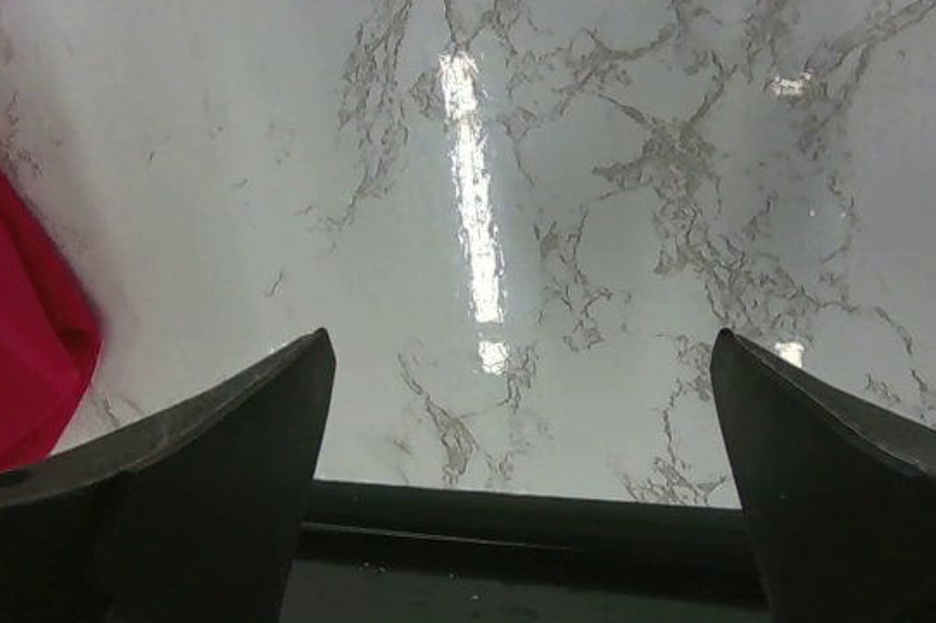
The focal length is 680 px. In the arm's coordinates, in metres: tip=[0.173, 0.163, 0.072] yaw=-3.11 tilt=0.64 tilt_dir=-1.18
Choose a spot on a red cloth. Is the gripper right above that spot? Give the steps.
Red cloth: pixel (38, 327)
Going straight down, the gripper lands at: (574, 273)
Offset right in the picture ≈ -0.198 m
Offset up in the picture ≈ -0.029 m
Picture right, in the arm's axes = (cos(yaw), sin(yaw)) = (cos(-3.11), sin(-3.11)) = (-1.000, -0.032)
Picture up, in the arm's axes = (-sin(yaw), cos(yaw)) = (0.032, -1.000)
Move = offset right · picture right + offset up · picture up = -0.198 · (-1.000, -0.032) + (-0.029) · (0.032, -1.000) = (0.197, 0.035) m
New position = tip + move = (0.173, 0.163) + (0.197, 0.035) = (0.370, 0.198) m
Distance to move = √(0.197² + 0.035²) = 0.200 m
Lined up (within 0.02 m)? 0.200 ≥ 0.02, so no
